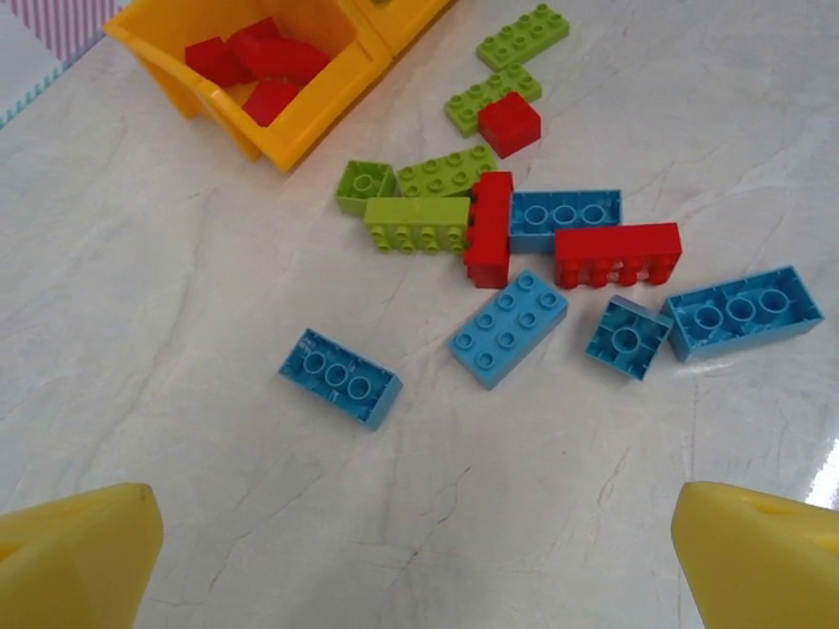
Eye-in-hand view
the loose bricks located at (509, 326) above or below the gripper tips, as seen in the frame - above
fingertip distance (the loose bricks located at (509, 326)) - 19.7 centimetres
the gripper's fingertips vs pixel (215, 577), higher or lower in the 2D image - higher
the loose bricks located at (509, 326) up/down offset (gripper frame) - down 5.6 centimetres
